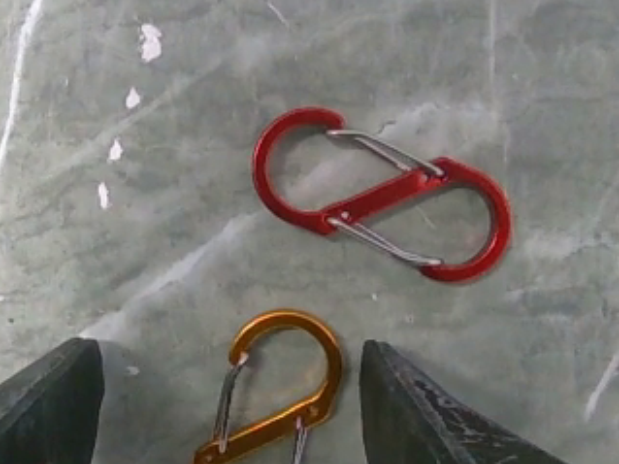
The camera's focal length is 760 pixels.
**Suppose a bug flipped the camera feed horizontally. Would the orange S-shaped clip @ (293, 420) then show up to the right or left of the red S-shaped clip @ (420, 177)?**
right

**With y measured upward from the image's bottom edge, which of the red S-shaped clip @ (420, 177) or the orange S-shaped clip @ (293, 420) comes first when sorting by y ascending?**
the orange S-shaped clip

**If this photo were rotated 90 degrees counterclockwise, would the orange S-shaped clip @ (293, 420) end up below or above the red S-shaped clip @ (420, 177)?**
below

